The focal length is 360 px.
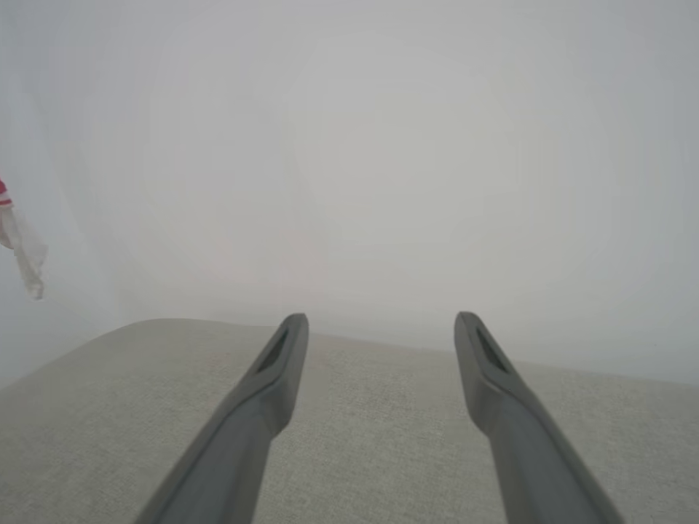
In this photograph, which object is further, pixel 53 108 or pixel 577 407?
pixel 53 108

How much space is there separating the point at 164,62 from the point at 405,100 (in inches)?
16.15

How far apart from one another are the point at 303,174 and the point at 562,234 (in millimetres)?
383

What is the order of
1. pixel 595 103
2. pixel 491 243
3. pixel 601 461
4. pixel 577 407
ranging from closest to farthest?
1. pixel 601 461
2. pixel 577 407
3. pixel 595 103
4. pixel 491 243

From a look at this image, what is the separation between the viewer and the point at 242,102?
57.2 centimetres

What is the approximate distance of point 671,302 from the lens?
0.433 metres

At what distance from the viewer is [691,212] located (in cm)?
39.2

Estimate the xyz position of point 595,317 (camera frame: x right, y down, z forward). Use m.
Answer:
(0.339, 0.077, 0.476)

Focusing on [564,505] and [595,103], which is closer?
[564,505]

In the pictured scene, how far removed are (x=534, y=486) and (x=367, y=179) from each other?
1.653ft

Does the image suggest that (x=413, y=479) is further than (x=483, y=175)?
No

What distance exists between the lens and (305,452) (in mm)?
303

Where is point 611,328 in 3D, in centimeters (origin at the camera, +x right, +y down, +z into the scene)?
(36.1, 9.2, 47.3)

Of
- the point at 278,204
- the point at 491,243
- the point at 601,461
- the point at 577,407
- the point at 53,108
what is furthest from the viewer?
the point at 53,108

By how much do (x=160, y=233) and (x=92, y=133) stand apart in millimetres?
228

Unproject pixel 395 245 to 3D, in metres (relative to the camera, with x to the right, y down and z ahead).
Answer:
(0.072, -0.025, 0.557)

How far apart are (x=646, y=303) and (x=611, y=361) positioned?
0.322ft

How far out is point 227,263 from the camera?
27.98 inches

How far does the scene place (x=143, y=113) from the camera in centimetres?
65.4

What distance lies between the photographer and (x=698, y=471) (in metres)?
0.237

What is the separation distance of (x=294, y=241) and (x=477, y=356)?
562 millimetres

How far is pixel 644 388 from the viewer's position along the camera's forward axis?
0.333 m

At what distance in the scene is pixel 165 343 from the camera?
53.0 cm
